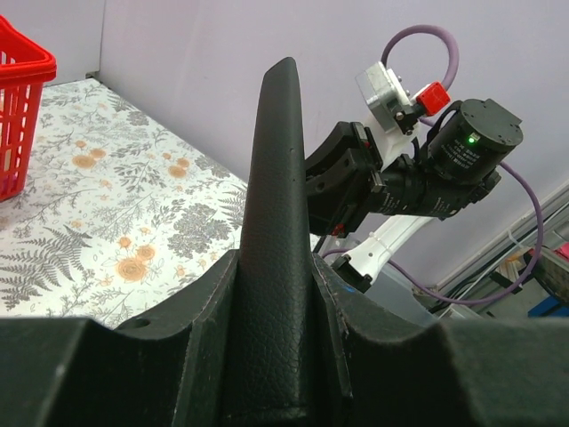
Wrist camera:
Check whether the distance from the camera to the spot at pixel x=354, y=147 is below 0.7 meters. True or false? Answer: true
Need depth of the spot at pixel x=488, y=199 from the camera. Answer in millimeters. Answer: around 690 millimeters
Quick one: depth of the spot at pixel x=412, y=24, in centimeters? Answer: around 59.8 centimeters
